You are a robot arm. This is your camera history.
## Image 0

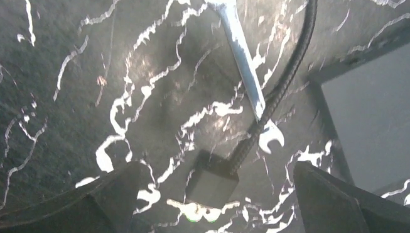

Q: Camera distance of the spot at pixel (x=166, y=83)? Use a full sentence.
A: The camera is separated from the spot at pixel (x=166, y=83) by 0.199 m.
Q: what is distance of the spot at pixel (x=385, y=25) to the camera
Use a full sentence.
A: The spot at pixel (x=385, y=25) appears at a camera distance of 0.182 m.
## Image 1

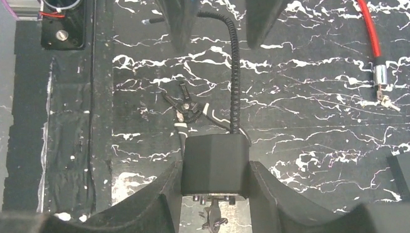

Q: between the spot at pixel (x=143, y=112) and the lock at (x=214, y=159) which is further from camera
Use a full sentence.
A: Comparing how far the spot at pixel (x=143, y=112) and the lock at (x=214, y=159) are from the camera, the farther is the spot at pixel (x=143, y=112).
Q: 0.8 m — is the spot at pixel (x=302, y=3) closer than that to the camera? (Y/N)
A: Y
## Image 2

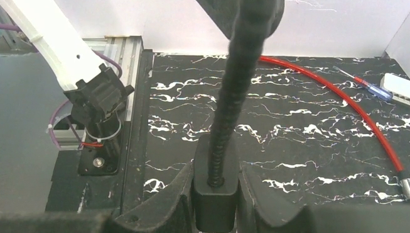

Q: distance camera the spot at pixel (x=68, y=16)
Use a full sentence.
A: In this image, the depth of the spot at pixel (x=68, y=16) is roughly 0.712 m.
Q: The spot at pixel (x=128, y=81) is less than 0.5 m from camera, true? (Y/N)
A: N
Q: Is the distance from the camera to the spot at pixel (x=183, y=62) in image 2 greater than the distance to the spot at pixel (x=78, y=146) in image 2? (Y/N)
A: Y
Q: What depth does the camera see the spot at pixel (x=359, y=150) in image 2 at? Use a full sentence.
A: Relative to the camera, the spot at pixel (x=359, y=150) in image 2 sits at a depth of 0.559 m.
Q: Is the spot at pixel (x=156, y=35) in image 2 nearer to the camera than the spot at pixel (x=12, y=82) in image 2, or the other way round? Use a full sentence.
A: Looking at the spot at pixel (x=12, y=82) in image 2 and the spot at pixel (x=156, y=35) in image 2, what sits nearer the lens is the spot at pixel (x=12, y=82) in image 2.
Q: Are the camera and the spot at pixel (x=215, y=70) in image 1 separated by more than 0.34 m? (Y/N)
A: Y
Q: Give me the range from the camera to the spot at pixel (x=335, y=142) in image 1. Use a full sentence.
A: The depth of the spot at pixel (x=335, y=142) in image 1 is 0.479 m.
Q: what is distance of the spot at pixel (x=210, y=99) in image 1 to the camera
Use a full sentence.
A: The spot at pixel (x=210, y=99) in image 1 has a depth from the camera of 0.485 m.
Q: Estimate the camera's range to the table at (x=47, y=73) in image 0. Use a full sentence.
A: The table at (x=47, y=73) in image 0 has a depth from the camera of 0.198 m.
